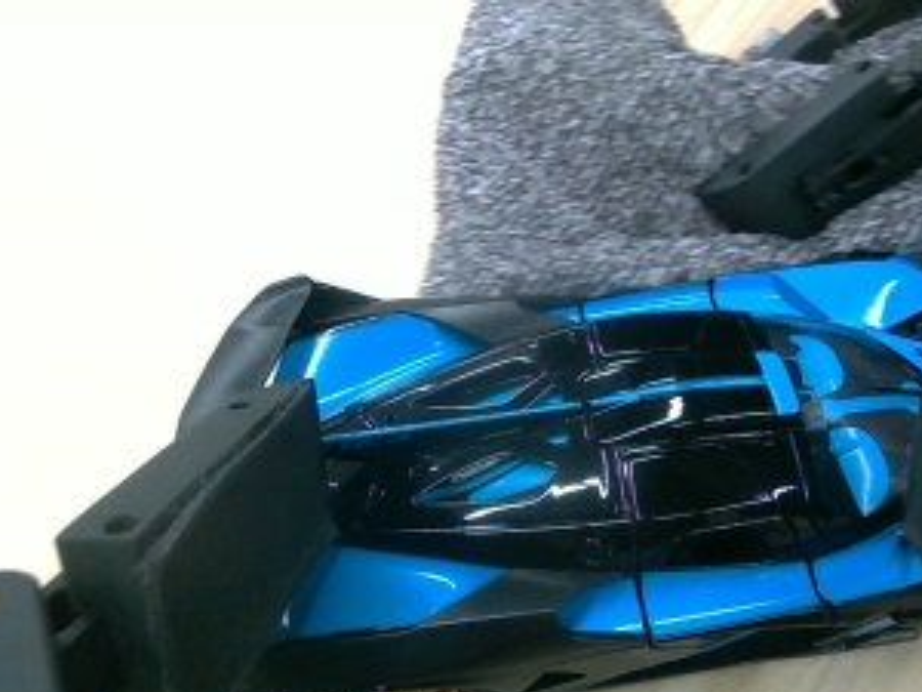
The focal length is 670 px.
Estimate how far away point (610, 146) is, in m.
0.134
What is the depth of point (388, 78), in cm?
21.0
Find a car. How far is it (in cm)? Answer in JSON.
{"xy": [616, 459], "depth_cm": 9.9}
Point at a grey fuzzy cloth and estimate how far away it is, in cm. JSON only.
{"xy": [597, 115], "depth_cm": 13.3}
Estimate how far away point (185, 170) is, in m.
0.185
